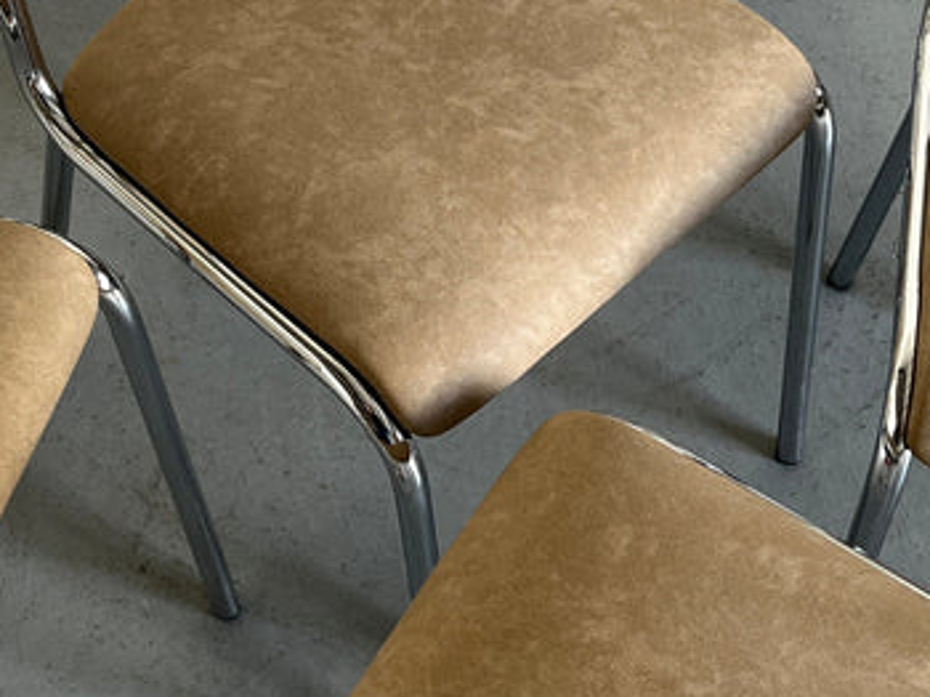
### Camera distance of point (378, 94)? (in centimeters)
148.8 cm

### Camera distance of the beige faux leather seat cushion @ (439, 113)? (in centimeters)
147.4 cm

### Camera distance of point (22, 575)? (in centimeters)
171.4 cm

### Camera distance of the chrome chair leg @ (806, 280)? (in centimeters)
163.2 cm

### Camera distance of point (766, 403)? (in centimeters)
179.6 cm

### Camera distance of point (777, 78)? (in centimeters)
150.8 cm

